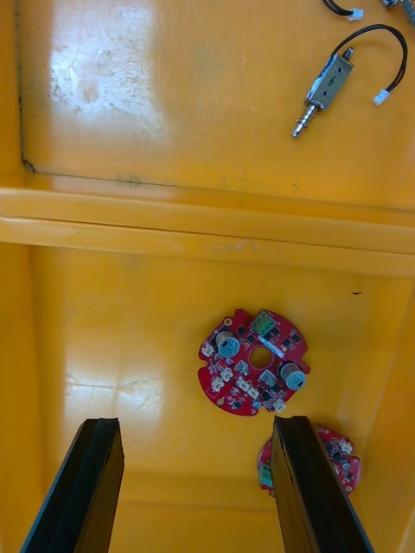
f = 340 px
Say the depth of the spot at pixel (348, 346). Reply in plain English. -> Looking through the camera, the spot at pixel (348, 346) is about 28.4 centimetres away.
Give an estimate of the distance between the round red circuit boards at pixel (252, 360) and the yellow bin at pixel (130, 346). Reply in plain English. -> The 3D distance between the round red circuit boards at pixel (252, 360) and the yellow bin at pixel (130, 346) comes to 10.2 centimetres.
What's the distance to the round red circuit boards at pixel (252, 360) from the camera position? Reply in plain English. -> In this image, the depth of the round red circuit boards at pixel (252, 360) is roughly 28.1 centimetres.
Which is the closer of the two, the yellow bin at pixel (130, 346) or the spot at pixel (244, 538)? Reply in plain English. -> Of the spot at pixel (244, 538) and the yellow bin at pixel (130, 346), the one nearer the lens is the yellow bin at pixel (130, 346).
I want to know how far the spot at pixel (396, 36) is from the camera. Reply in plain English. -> From where the picture was taken, the spot at pixel (396, 36) is about 21.7 centimetres away.
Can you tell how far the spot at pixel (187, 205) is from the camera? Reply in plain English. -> The spot at pixel (187, 205) sits 18.6 centimetres from the camera.
